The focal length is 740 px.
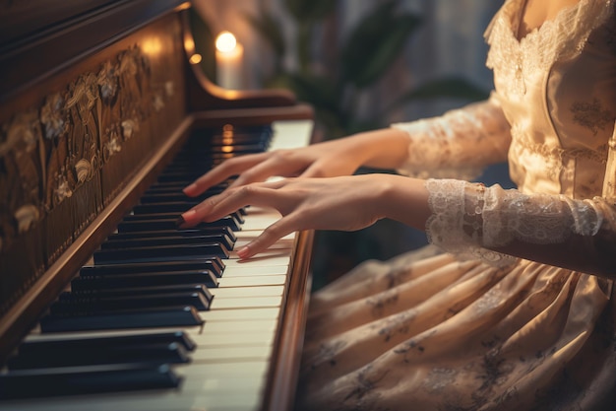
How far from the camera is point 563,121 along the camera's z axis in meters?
1.24

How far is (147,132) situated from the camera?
1.62 m

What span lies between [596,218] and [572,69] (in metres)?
0.25

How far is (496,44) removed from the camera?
144 centimetres

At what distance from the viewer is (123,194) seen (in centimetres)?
142

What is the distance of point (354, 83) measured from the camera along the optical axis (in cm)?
318

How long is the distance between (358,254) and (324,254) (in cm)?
26

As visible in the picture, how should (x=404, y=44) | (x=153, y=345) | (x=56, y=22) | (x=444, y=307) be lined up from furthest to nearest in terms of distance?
(x=404, y=44) > (x=444, y=307) > (x=56, y=22) > (x=153, y=345)

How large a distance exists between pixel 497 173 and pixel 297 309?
250 centimetres

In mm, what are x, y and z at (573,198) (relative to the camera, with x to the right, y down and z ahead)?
(458, -12, 1282)

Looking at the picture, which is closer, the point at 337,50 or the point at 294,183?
the point at 294,183

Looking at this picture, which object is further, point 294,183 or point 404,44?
point 404,44

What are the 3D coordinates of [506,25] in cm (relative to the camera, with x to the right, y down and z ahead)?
(38, -34, 142)

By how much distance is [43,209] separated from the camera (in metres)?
1.10

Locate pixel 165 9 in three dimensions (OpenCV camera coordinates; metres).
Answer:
(-0.30, -0.41, 1.56)

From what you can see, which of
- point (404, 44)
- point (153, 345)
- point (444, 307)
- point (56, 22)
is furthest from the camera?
point (404, 44)

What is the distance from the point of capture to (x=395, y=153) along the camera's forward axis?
5.49ft

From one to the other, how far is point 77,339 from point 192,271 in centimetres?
22

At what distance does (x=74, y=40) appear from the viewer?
1.14 metres

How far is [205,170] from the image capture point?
1.63m

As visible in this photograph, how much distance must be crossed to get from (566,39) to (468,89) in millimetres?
1869

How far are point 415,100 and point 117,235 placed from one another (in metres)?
2.08

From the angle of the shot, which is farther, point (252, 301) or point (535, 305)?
point (535, 305)
